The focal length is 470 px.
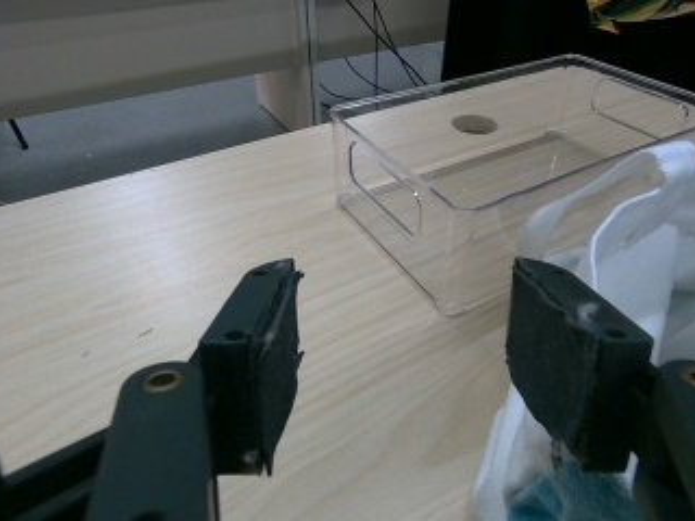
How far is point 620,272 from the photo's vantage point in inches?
7.38

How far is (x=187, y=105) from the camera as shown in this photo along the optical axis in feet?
7.166

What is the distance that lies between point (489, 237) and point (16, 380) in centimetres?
27.0

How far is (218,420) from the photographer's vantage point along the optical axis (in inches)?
2.95

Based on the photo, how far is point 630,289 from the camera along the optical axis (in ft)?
0.619

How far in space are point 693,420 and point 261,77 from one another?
2.172 metres

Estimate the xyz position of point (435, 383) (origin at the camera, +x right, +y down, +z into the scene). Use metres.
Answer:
(0.047, 0.066, 0.252)

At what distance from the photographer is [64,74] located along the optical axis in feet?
4.292

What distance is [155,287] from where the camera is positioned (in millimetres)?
313

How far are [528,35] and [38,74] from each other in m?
1.334

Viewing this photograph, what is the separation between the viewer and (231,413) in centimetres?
7.4

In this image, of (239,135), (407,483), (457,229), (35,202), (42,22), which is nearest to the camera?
(407,483)

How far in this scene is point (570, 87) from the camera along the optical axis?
0.437 m

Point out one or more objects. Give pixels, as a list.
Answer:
- clear box [513, 163]

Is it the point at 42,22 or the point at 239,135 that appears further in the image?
the point at 239,135

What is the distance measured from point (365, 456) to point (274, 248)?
0.554 feet

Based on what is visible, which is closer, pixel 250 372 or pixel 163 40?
pixel 250 372

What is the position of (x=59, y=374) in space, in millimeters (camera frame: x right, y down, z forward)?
(-157, 62, 262)
